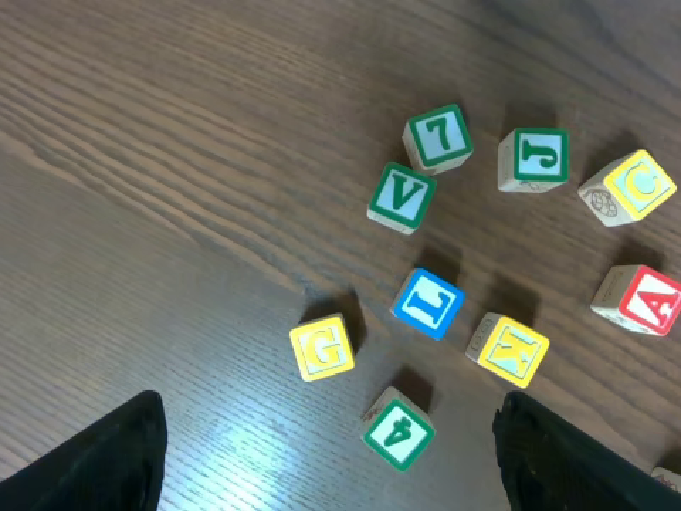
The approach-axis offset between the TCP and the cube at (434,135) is 191 mm.
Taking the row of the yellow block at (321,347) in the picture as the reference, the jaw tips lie below it.
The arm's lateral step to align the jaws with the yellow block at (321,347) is 2 mm left.
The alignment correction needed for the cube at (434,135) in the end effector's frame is 61 mm right and 19 mm up.
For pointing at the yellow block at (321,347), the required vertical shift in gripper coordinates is down.
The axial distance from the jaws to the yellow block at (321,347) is 136 mm.
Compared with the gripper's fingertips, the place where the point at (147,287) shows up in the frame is higher.
